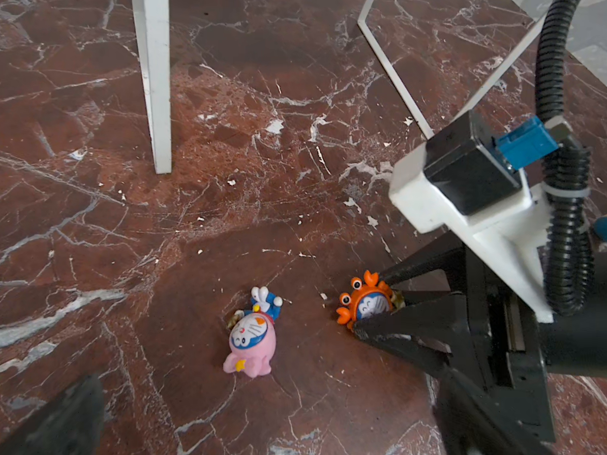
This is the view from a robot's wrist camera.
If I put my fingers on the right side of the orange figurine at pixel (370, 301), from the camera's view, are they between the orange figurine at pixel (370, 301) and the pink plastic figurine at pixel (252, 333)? no
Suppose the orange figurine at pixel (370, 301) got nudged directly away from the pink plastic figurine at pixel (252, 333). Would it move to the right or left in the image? right
